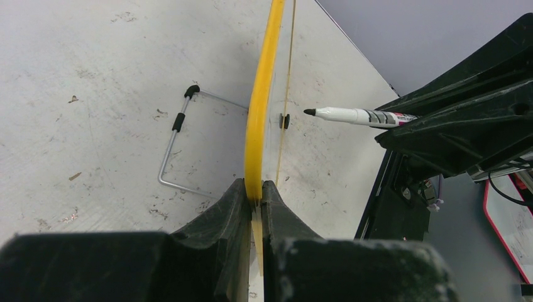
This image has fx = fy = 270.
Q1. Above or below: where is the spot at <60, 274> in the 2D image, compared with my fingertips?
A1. below

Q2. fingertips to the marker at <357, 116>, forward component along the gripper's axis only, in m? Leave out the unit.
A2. 0.042

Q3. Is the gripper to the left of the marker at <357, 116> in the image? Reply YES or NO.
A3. YES

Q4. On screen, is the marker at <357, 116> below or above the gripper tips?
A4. above

